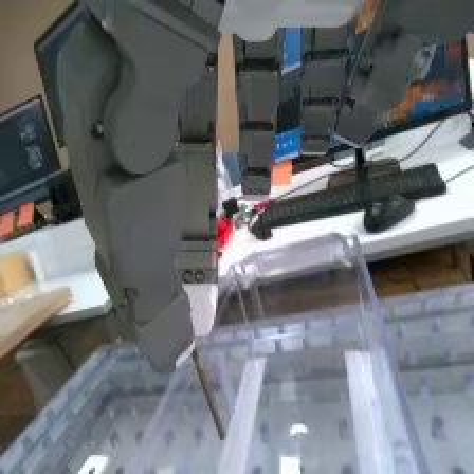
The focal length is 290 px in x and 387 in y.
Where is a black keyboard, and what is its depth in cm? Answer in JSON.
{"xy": [422, 180], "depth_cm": 63.2}
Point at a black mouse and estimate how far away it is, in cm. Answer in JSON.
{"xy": [381, 214], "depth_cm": 52.9}
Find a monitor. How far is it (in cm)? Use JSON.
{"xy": [28, 153], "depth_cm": 136.6}
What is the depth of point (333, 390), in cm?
19.6
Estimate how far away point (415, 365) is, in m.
0.193
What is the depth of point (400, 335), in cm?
21.9
